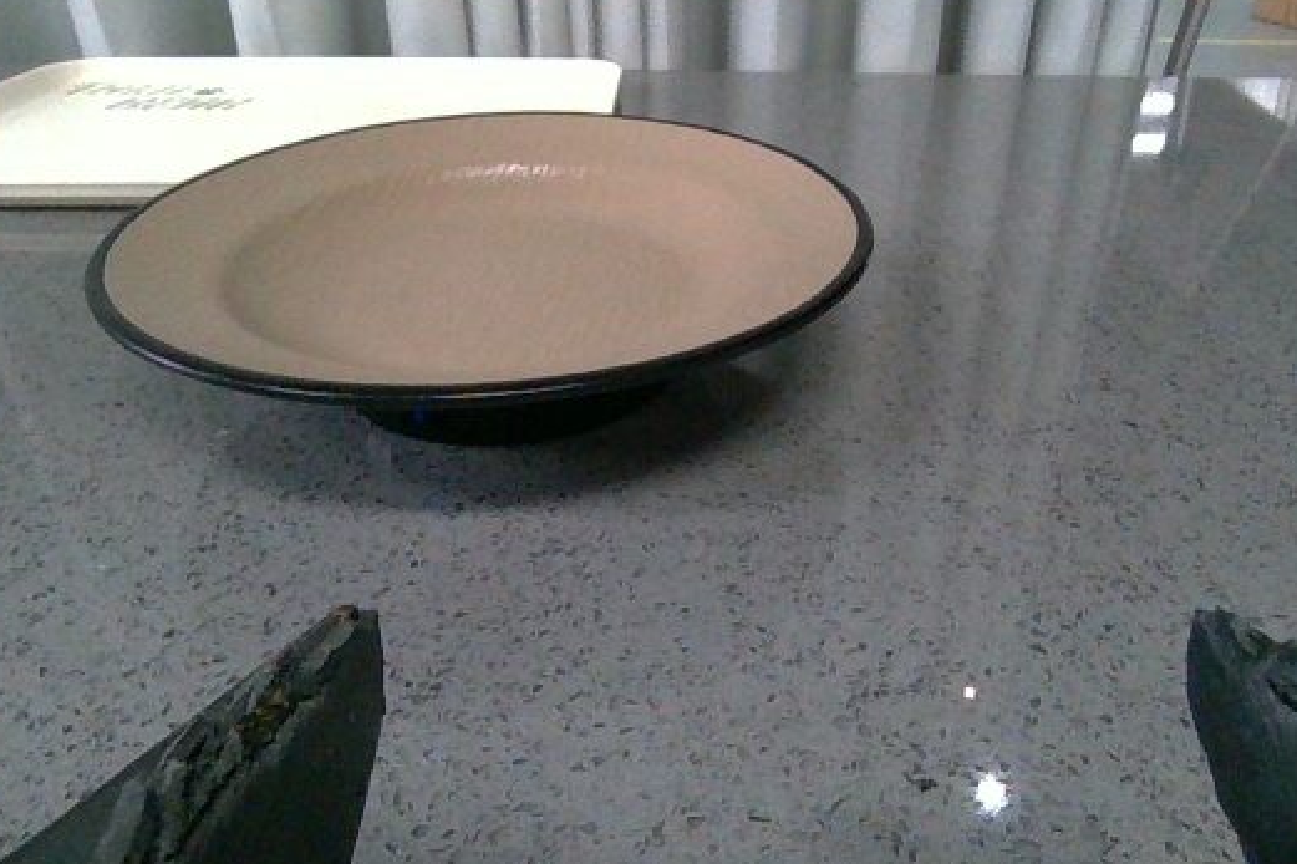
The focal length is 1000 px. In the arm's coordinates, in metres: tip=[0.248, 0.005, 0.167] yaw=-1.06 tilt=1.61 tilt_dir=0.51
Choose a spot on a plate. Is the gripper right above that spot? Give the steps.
Plate: pixel (486, 242)
Going straight down, the gripper lands: below the picture
Offset right in the picture ≈ -0.080 m
Offset up in the picture ≈ 0.264 m
Picture right, in the arm's axes = (cos(yaw), sin(yaw)) = (cos(-1.06), sin(-1.06)) = (0.489, -0.872)
Picture up, in the arm's axes = (-sin(yaw), cos(yaw)) = (0.872, 0.489)
Move = offset right × picture right + offset up × picture up = -0.080 × (0.489, -0.872) + 0.264 × (0.872, 0.489) = (0.191, 0.199) m
Goal = tip + move = (0.248, 0.005) + (0.191, 0.199) = (0.439, 0.204) m
Length of the move = √(0.191² + 0.199²) = 0.276 m
Lined up (within 0.02 m)? 0.276 ≥ 0.02, so no
